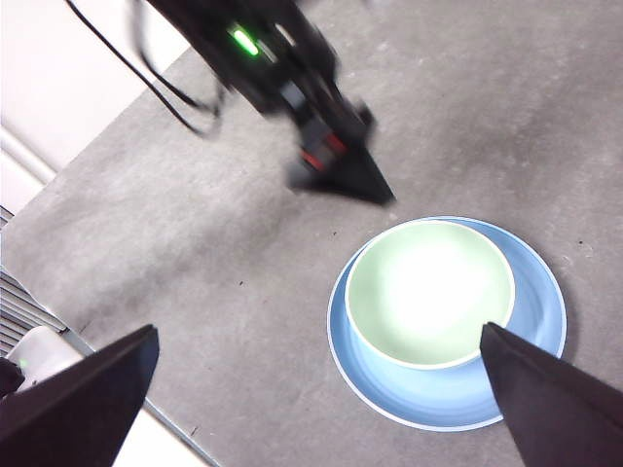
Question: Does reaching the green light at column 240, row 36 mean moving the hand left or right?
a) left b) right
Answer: a

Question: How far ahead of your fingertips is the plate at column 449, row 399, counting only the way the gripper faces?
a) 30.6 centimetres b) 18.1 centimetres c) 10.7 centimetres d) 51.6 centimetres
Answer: b

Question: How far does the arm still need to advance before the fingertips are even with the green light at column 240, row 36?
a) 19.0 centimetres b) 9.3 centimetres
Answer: a

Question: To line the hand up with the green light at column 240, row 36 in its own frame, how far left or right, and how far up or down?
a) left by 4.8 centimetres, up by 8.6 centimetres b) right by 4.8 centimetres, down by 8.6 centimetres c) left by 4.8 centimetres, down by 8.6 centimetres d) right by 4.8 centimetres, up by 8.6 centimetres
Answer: a

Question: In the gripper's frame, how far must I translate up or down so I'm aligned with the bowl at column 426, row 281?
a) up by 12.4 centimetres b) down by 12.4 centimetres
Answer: b

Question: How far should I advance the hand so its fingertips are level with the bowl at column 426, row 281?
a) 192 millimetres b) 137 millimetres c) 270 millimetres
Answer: c

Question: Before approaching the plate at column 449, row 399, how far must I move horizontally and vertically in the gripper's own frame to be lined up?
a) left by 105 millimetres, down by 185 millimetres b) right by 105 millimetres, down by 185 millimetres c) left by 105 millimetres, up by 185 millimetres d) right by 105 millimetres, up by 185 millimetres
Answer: b

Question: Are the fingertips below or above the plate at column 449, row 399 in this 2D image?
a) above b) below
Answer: a

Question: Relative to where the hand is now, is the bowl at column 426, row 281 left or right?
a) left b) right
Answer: b

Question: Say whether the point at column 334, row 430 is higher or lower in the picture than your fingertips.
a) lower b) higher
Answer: a

